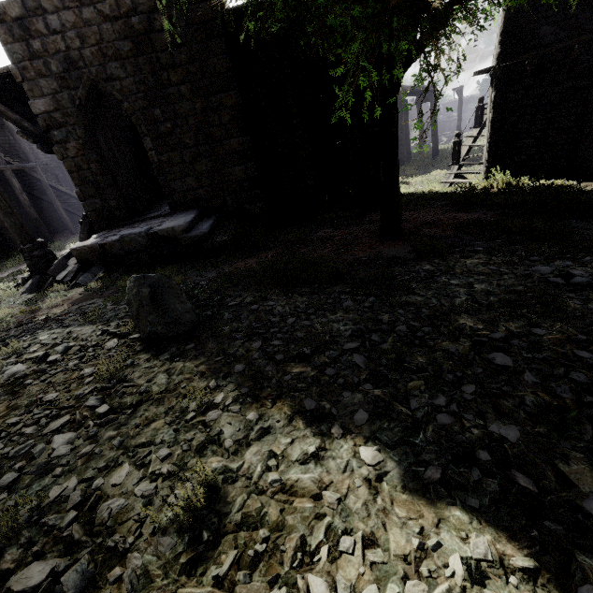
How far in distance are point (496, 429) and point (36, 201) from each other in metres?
30.6

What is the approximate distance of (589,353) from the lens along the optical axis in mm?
2859

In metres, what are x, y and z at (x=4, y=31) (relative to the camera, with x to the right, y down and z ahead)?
(-7.89, -7.16, 8.10)

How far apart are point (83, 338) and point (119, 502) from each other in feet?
11.2

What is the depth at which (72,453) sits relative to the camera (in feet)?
8.73

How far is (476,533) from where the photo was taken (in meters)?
1.68

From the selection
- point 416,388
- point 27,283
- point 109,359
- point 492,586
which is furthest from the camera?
point 27,283

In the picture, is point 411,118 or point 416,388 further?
point 411,118

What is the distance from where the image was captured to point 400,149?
75.3ft

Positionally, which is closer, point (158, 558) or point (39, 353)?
point (158, 558)

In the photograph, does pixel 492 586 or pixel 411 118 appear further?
pixel 411 118

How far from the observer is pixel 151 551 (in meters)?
1.85

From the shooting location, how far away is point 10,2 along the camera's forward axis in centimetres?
781

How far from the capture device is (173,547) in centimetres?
185

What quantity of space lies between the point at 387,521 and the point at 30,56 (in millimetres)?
13114

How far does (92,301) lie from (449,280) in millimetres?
7252

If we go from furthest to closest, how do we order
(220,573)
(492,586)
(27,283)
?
(27,283) > (220,573) > (492,586)

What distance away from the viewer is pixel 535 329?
329 cm

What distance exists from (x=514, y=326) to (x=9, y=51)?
13.5m

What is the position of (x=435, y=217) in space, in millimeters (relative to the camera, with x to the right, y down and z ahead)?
(3971, -2264, 8550)

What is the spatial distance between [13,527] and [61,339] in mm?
3414

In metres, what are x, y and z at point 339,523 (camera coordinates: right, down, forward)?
(0.27, 1.40, 1.84)

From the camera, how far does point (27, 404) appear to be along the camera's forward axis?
3.43 m
